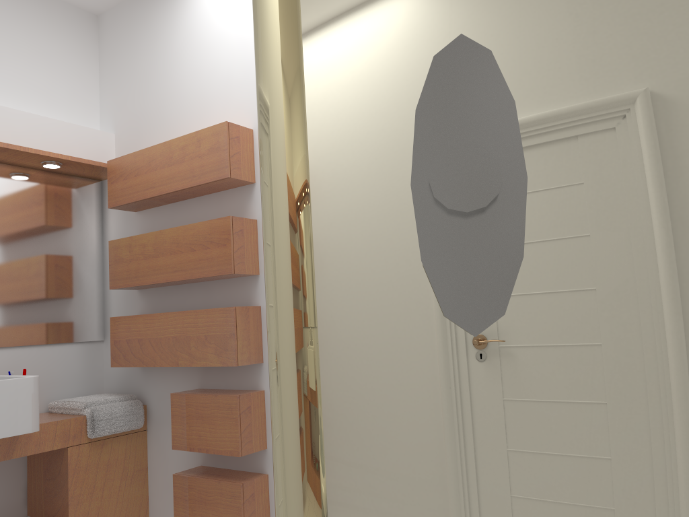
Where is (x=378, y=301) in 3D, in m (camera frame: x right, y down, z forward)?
(0.01, 0.02, 0.22)

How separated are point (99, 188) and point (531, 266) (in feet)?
11.3

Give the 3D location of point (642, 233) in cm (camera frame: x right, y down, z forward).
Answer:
(10, -1, 21)

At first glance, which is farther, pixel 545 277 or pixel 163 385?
pixel 163 385

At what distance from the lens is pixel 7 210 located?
2.89 m

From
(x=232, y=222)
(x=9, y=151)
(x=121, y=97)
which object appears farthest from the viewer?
(x=121, y=97)

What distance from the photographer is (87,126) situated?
3310 millimetres

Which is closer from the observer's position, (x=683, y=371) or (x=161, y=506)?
(x=683, y=371)

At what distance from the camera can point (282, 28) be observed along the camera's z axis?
223 millimetres

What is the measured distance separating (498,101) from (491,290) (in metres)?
0.07

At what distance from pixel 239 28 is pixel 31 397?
72.0 inches

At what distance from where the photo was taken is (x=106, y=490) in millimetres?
2786

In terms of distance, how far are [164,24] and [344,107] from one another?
322cm

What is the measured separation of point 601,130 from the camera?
0.70 ft

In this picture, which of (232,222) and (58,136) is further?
(58,136)

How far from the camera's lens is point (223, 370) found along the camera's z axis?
107 inches

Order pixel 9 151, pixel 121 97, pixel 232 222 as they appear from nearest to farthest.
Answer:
1. pixel 232 222
2. pixel 9 151
3. pixel 121 97

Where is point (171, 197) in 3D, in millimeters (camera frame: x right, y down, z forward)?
(-824, -291, 2848)

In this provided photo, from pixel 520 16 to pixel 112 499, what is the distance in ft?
10.1

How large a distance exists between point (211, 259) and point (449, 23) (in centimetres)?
241

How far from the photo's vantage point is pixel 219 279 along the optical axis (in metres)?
2.75

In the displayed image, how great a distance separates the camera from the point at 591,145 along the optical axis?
0.70 feet

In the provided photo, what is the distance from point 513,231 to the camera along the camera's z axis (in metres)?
0.21
